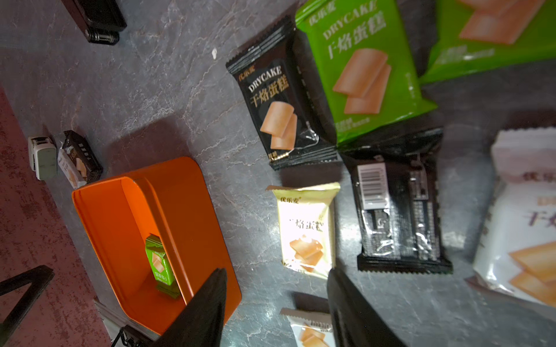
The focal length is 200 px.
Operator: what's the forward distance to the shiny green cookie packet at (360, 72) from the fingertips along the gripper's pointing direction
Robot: The shiny green cookie packet at (360, 72): 5.4 centimeters.
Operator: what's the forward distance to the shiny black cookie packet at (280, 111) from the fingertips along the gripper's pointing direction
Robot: The shiny black cookie packet at (280, 111): 7.2 centimeters.
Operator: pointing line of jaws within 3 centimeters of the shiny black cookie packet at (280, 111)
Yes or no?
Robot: No
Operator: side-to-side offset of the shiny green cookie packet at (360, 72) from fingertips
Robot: Roughly 4.6 centimeters right.
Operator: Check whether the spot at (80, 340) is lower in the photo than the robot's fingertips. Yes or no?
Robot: Yes.
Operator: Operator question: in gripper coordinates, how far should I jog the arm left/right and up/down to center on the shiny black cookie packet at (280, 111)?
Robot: Move 0.3 centimeters right and 6.2 centimeters up.
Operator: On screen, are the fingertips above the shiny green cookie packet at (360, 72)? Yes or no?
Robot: No.
